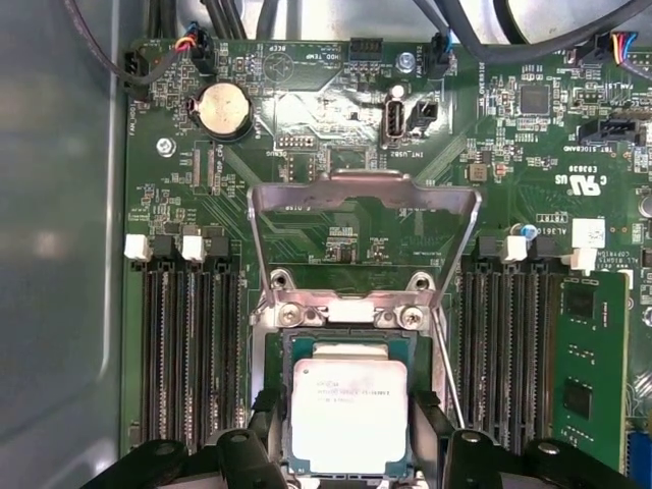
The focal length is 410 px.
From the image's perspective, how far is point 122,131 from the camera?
0.159m

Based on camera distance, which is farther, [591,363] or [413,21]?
[413,21]

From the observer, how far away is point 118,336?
15.8cm

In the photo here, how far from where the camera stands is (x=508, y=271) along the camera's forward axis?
0.500 ft

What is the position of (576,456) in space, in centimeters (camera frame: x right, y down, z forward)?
(6.1, 5.0, 9.6)

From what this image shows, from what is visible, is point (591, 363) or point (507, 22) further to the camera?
point (507, 22)

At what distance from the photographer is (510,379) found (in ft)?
0.512

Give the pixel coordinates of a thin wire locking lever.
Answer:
(445, 357)

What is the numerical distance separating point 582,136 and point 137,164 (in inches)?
6.95

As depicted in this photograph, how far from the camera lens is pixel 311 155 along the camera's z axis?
160mm

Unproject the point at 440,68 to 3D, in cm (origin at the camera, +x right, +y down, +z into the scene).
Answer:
(4.4, -6.8, 15.2)

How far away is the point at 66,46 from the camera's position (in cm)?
12.7

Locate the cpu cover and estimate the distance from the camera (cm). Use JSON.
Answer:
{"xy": [364, 185], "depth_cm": 9.4}

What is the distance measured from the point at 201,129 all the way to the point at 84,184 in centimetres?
4.8

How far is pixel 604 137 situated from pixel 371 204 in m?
0.095

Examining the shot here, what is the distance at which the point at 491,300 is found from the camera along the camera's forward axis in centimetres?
15.6

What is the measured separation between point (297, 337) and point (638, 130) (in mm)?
157

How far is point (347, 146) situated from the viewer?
16.0cm
